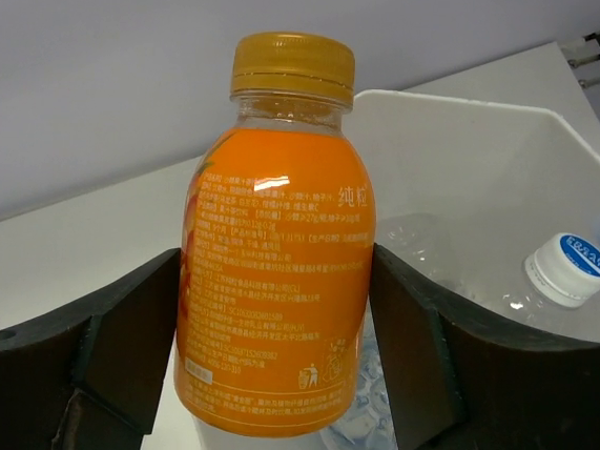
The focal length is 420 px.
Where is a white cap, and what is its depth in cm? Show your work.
Position in the image: (570, 267)
Edge pixels: (541, 293), (595, 246)
Size in the image = √((595 − 541)² + (293 − 246)²) = 72 px
True size ≈ 3.2 cm
Distance = focal length × true size ÷ size in the image = 420 × 3.2 ÷ 72 = 18.7 cm
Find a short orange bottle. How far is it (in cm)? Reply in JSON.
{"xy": [277, 252], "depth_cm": 10.9}
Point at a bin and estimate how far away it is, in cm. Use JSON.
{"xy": [498, 120], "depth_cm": 20.0}
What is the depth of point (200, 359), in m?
0.116
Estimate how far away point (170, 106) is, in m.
0.494
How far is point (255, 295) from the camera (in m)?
0.110
